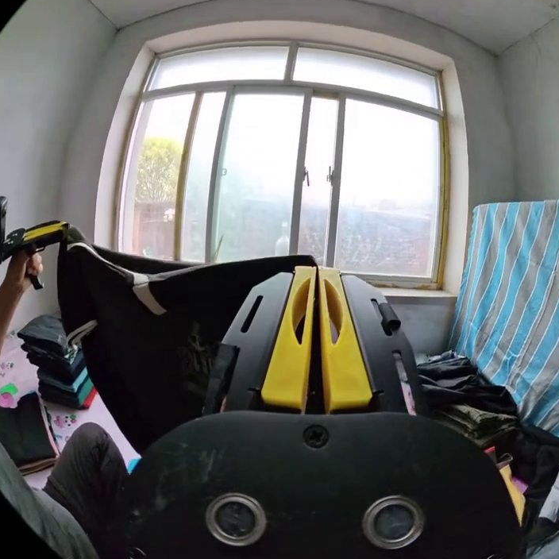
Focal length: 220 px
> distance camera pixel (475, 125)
1.10 meters
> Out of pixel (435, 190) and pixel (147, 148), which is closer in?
Pixel (435, 190)
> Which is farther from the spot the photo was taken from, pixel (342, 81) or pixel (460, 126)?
Pixel (342, 81)
